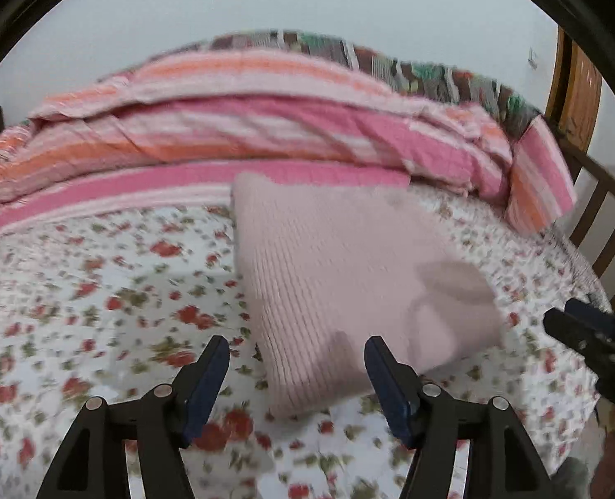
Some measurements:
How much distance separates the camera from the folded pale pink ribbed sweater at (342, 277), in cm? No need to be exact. About 18 centimetres
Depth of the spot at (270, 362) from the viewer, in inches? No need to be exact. About 5 inches
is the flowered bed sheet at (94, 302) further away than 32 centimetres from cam No
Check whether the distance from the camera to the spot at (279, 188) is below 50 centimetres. Yes
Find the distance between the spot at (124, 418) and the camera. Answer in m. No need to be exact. About 0.05 metres
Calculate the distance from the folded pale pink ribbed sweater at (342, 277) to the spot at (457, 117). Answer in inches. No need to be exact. About 20 inches
